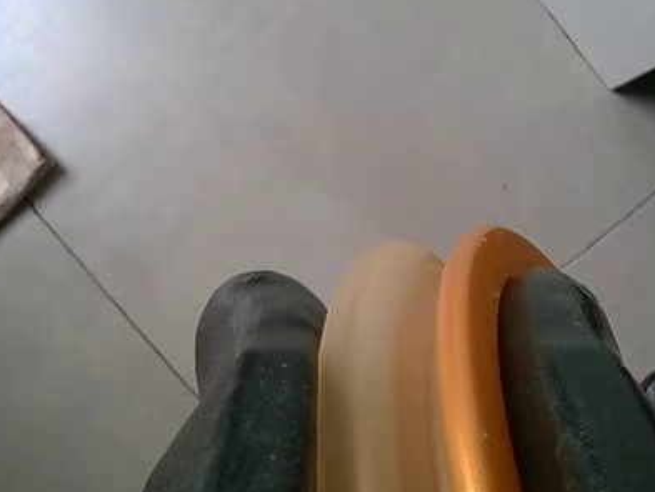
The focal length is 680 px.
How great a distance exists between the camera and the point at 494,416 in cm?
7.2

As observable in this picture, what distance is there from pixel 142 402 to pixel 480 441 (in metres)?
0.626

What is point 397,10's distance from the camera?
2.107ft

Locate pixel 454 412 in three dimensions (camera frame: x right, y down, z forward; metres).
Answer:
(0.014, 0.018, 0.072)

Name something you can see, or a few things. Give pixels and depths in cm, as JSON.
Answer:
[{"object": "orange rimmed disc", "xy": [462, 456], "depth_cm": 6.8}]

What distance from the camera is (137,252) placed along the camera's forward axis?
2.118 feet

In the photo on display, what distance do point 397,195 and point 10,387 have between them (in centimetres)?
41.1

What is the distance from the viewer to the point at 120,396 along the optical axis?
0.650 m

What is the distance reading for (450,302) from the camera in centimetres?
8.5

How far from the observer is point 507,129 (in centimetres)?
64.4

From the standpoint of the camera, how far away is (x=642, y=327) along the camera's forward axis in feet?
2.128

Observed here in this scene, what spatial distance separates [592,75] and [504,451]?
64.6 cm

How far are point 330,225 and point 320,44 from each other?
0.169m

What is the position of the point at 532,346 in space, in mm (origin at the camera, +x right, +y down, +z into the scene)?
(23, 11, 74)

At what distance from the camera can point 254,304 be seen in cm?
9.1

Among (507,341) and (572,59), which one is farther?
(572,59)

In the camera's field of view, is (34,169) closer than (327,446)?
No
